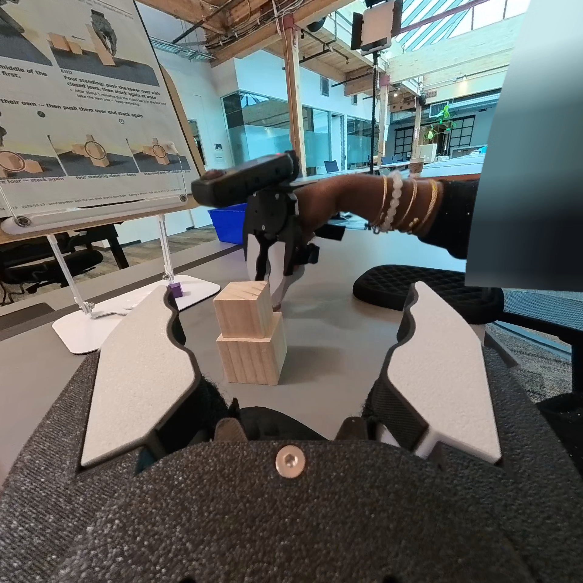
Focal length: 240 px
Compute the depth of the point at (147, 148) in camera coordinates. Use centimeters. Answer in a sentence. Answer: The point at (147, 148) lies at roughly 37 cm from the camera.
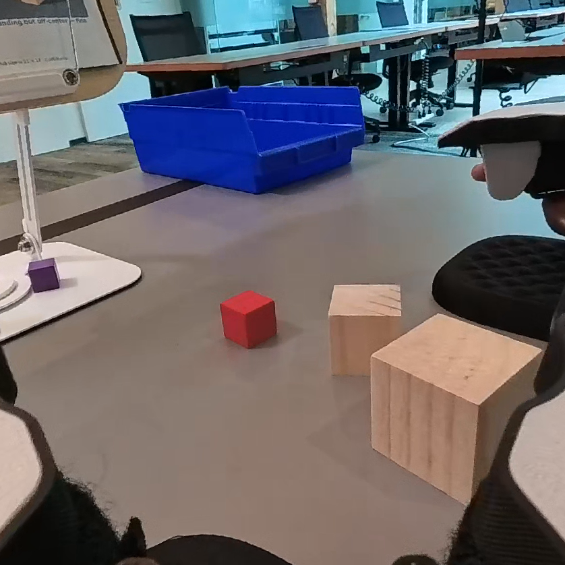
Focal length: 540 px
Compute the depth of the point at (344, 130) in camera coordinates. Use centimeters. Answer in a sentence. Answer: The point at (344, 130) lies at roughly 76 cm from the camera.
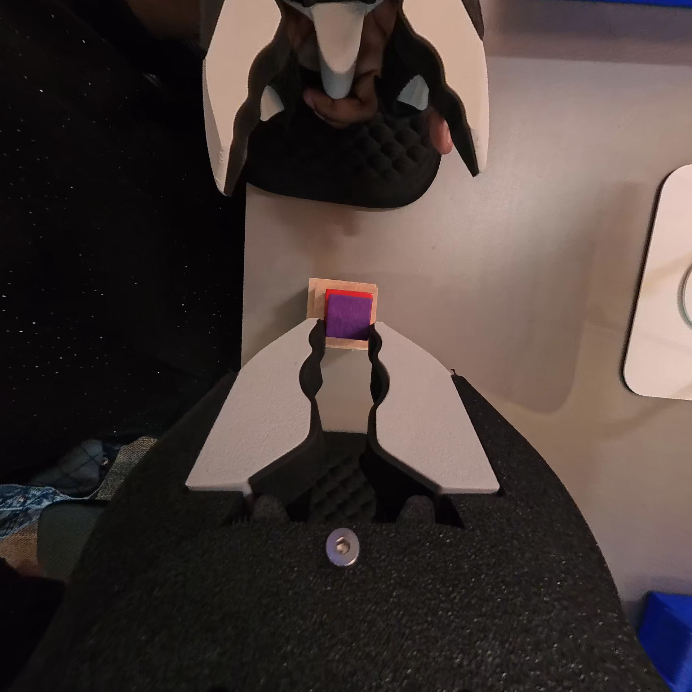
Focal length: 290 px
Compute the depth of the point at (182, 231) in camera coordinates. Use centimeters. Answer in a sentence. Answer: The point at (182, 231) lies at roughly 25 cm from the camera.
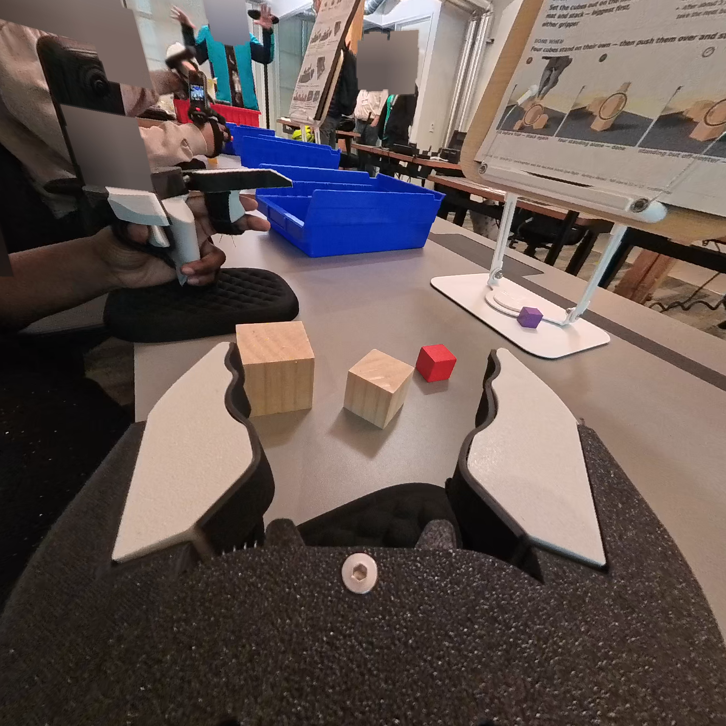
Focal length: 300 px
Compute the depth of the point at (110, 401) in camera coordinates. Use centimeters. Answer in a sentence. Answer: The point at (110, 401) lies at roughly 24 cm from the camera.
